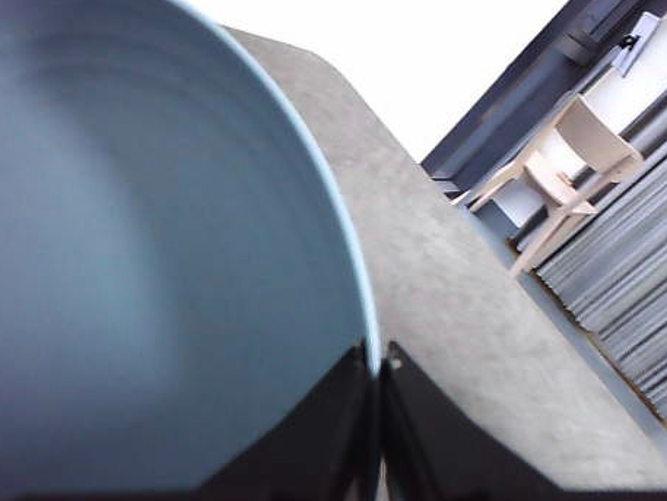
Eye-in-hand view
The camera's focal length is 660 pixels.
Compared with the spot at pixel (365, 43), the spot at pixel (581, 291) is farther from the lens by 220.3 centimetres.
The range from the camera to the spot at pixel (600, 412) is 73.0 centimetres.
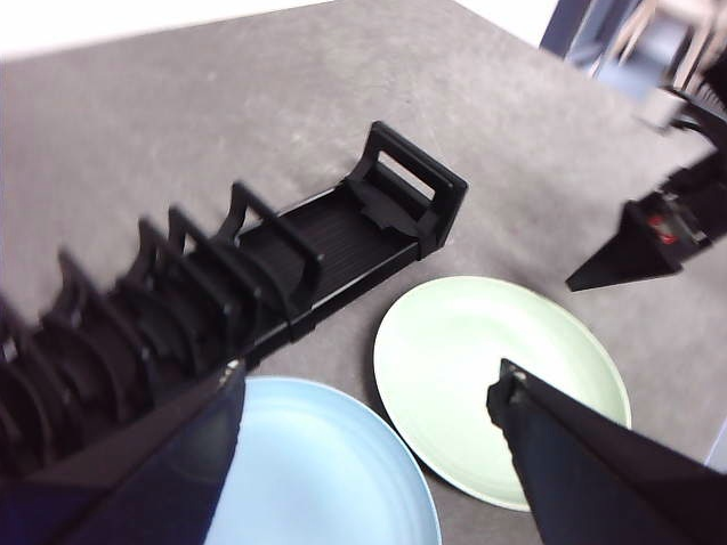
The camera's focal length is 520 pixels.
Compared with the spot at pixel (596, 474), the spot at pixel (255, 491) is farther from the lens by 24.5 centimetres.
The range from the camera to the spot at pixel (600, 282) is 40.8 centimetres.
